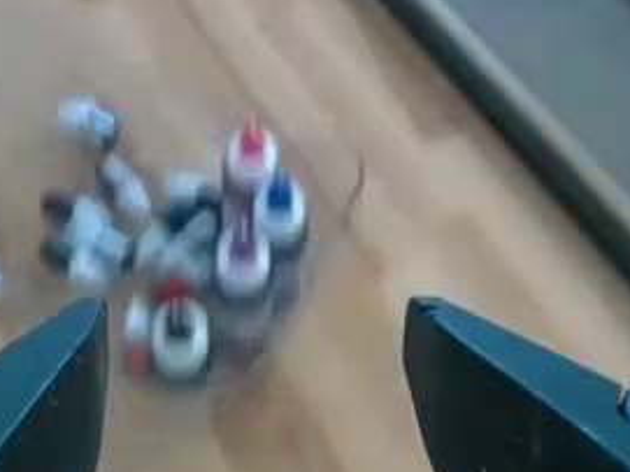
Would the bottles seen at <189, 249> be more than 20 cm from the camera in this shot? (yes/no)
yes
Would point <228, 426> be more than 20 cm from the camera in this shot? (yes/no)
yes
Would point <184, 315> be more than 20 cm from the camera in this shot? (yes/no)
yes
Would point <380, 147> be more than 30 cm from the camera in this shot? (yes/no)
yes
Would point <175, 117> be more than 30 cm from the camera in this shot? (yes/no)
yes
Would point <196, 38> be more than 30 cm from the camera in this shot? (yes/no)
yes
